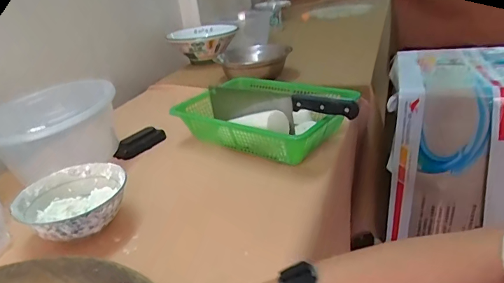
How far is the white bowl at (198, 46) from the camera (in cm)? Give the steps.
Opposite edges: (166, 39), (238, 27)
Real span ≈ 24.3 cm
Span in pixels = √((238 − 166)² + (39 − 27)²) = 73 px
Focal length ≈ 400 px
Depth = focal length × real span / span in pixels = 400 × 24.3 / 73 = 133.2 cm
